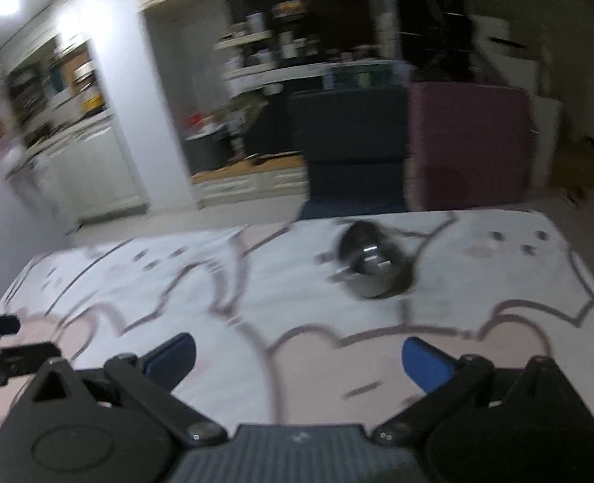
[request] Where along the depth axis is the point at <183, 191>, counting from the camera?
Options: 1.00 m | 2.20 m
[reply] 2.20 m
[request] Estimate depth: the point at <291, 337>.
Options: 0.17 m | 0.76 m | 1.61 m | 0.36 m
[reply] 0.36 m
[request] Is the point at <507, 48> farther from the camera than the point at <379, 170>, or is it the other way around?
Options: the point at <507, 48> | the point at <379, 170>
[reply] the point at <507, 48>
[request] Has the point at <236, 343> got more than 0.2 m of space between it and the camera?
Options: Yes | No
[reply] Yes
[request] distance from camera to the point at <536, 180>?
Options: 1.77 m | 3.58 m | 7.21 m
[reply] 1.77 m
